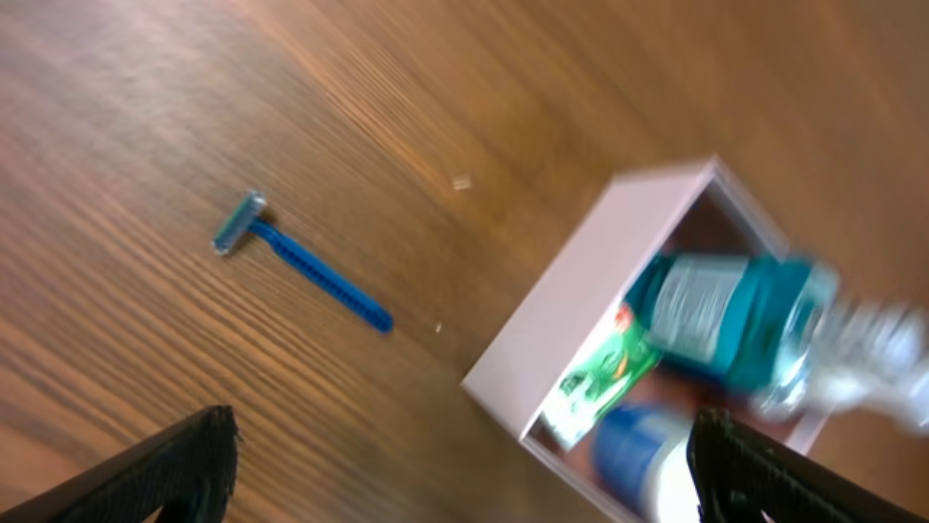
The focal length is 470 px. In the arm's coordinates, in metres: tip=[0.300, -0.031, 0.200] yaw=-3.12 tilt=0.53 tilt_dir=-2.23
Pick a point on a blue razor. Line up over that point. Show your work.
Blue razor: at (243, 223)
Where the gripper would land: (345, 299)
Gap right in the picture ≈ -0.057 m
Gap up in the picture ≈ 0.046 m
Picture right, in the arm's axes = (cos(yaw), sin(yaw)) = (cos(-3.12), sin(-3.12)) = (-1.000, -0.022)
Picture up, in the arm's axes = (-sin(yaw), cos(yaw)) = (0.022, -1.000)
Move = gap right * picture right + gap up * picture up = -0.057 * (-1.000, -0.022) + 0.046 * (0.022, -1.000) = (0.058, -0.045) m
Target = tip + move = (0.300, -0.031) + (0.058, -0.045) = (0.358, -0.076) m
Length of the move = sqrt(0.058^2 + (-0.045)^2) = 0.073 m
Already lined up (within 0.02 m)? 0.073 >= 0.02, so no
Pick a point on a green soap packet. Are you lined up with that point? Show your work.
Green soap packet: at (601, 376)
Where the gripper would land: (345, 299)
Gap right in the picture ≈ 0.153 m
Gap up in the picture ≈ -0.049 m
Picture right, in the arm's axes = (cos(yaw), sin(yaw)) = (cos(-3.12), sin(-3.12)) = (-1.000, -0.022)
Picture up, in the arm's axes = (-sin(yaw), cos(yaw)) = (0.022, -1.000)
Move = gap right * picture right + gap up * picture up = 0.153 * (-1.000, -0.022) + (-0.049) * (0.022, -1.000) = (-0.154, 0.046) m
Target = tip + move = (0.300, -0.031) + (-0.154, 0.046) = (0.146, 0.015) m
Length of the move = sqrt((-0.154)^2 + 0.046^2) = 0.161 m
Lined up (within 0.02 m)? 0.161 >= 0.02, so no
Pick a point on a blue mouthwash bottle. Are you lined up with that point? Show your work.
Blue mouthwash bottle: at (727, 307)
Where the gripper would land: (345, 299)
Gap right in the picture ≈ 0.205 m
Gap up in the picture ≈ 0.000 m
Picture right, in the arm's axes = (cos(yaw), sin(yaw)) = (cos(-3.12), sin(-3.12)) = (-1.000, -0.022)
Picture up, in the arm's axes = (-sin(yaw), cos(yaw)) = (0.022, -1.000)
Move = gap right * picture right + gap up * picture up = 0.205 * (-1.000, -0.022) + 0.000 * (0.022, -1.000) = (-0.205, -0.005) m
Target = tip + move = (0.300, -0.031) + (-0.205, -0.005) = (0.095, -0.036) m
Length of the move = sqrt((-0.205)^2 + (-0.005)^2) = 0.205 m
Lined up (within 0.02 m)? 0.205 >= 0.02, so no
